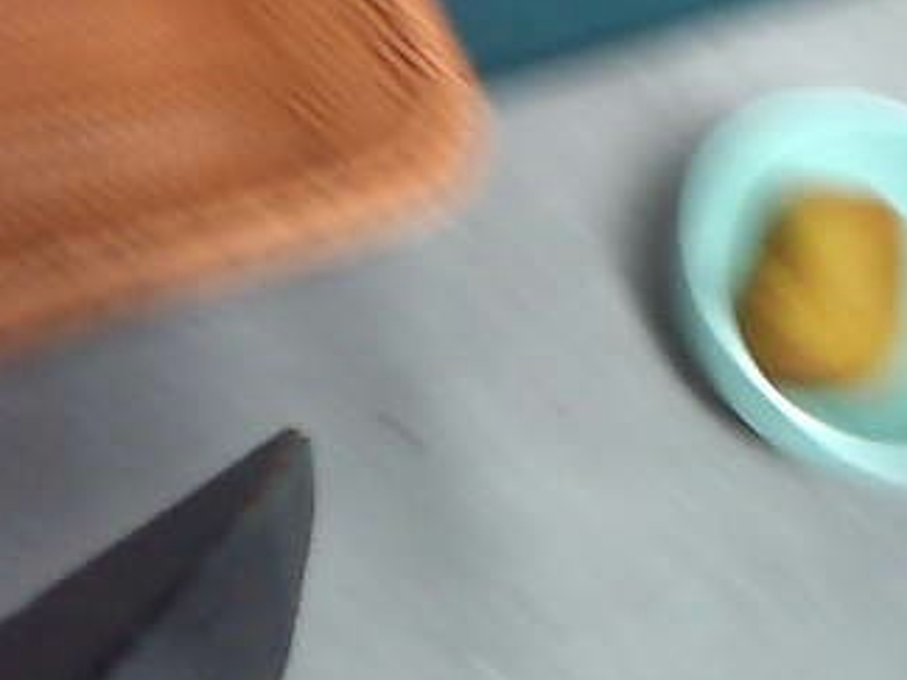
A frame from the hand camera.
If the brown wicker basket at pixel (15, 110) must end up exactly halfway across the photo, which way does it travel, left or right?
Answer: right
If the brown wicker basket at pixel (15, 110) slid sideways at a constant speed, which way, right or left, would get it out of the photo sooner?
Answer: left
